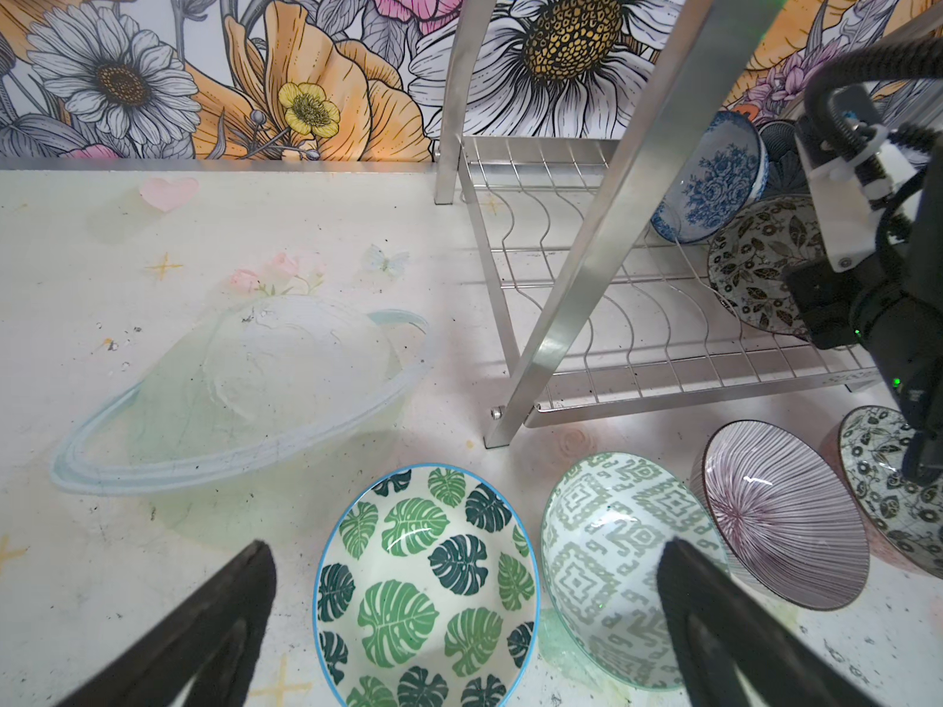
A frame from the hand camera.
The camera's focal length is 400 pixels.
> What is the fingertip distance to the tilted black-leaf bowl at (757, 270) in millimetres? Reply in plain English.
The gap between the jaw tips and the tilted black-leaf bowl at (757, 270) is about 410 mm.
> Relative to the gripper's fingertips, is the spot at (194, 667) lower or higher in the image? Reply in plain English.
In the image, the spot at (194, 667) appears lower than the gripper's fingertips.
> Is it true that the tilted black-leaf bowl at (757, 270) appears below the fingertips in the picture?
No.
